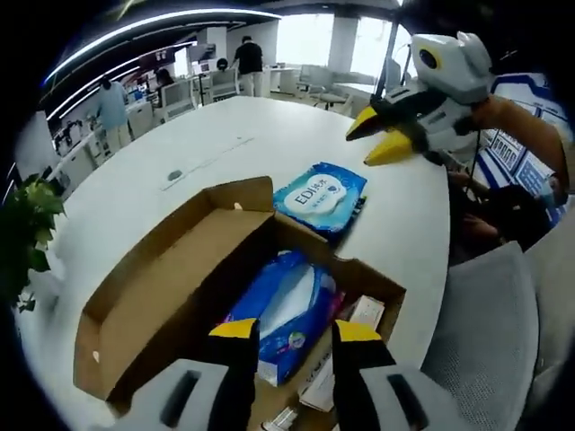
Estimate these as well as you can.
1. Depth comparison between pixel 146,284 and pixel 305,156: which is farther?
pixel 305,156
2. What's the depth to pixel 379,259?
27.2 centimetres
3. How far apart, point to point, are the blue wipes pack near 322,197 and the white carton near 364,314?
17.8 centimetres
4. Depth reading at the lid near 157,270?
19.4 centimetres
5. How far from the camera would you say the white carton near 364,314 is?
15.8 centimetres
6. Check if the blue wipes pack near 322,197 is closer to camera than the blue soft pack near 287,305.
nope
7. depth from camera for the white desk near 207,145
46.2 centimetres
8. Compute the norm of the vector from the white desk near 207,145 to the blue soft pack near 287,305.
50.5 centimetres
